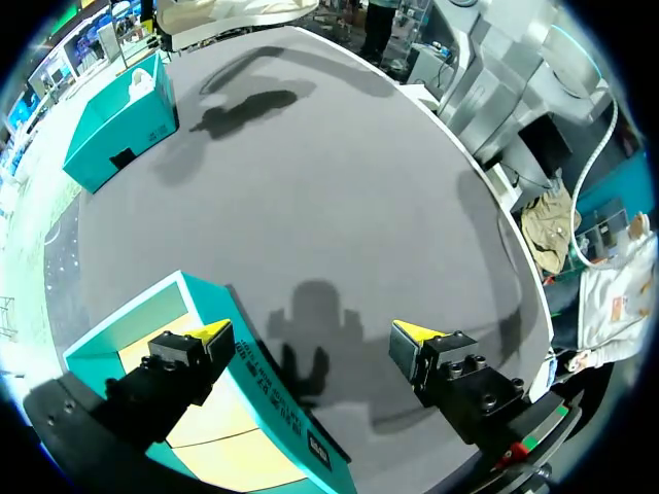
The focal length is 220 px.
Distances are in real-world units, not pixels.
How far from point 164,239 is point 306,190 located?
26.8 cm

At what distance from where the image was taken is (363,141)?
0.409 m

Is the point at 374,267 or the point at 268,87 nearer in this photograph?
the point at 374,267

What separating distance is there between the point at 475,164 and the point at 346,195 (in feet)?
1.304

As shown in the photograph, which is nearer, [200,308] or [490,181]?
[200,308]

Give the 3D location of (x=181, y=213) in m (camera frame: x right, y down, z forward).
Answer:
(-0.250, -0.058, 0.326)

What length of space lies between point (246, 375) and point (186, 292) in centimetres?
9.9

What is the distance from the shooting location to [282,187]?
357 millimetres

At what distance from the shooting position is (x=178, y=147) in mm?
365

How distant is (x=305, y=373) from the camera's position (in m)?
0.278

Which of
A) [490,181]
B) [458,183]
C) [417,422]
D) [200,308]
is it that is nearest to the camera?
[200,308]

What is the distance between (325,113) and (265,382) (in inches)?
19.98

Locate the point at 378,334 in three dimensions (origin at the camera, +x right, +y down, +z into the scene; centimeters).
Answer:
(8.5, 13.4, 30.5)

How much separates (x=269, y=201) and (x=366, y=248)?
0.575ft

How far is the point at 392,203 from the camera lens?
37.1 cm

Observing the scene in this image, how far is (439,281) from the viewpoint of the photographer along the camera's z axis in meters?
0.339

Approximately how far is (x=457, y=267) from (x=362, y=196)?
8.76 inches

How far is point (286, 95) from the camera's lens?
43.5cm

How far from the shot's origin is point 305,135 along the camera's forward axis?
0.398m

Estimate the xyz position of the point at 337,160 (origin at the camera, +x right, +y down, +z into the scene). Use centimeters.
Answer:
(2.7, -16.2, 38.6)

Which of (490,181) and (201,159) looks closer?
(201,159)

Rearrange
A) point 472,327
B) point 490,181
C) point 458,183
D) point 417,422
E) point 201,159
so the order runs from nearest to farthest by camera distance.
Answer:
point 417,422 < point 472,327 < point 201,159 < point 458,183 < point 490,181

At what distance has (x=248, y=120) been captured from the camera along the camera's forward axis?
399 millimetres
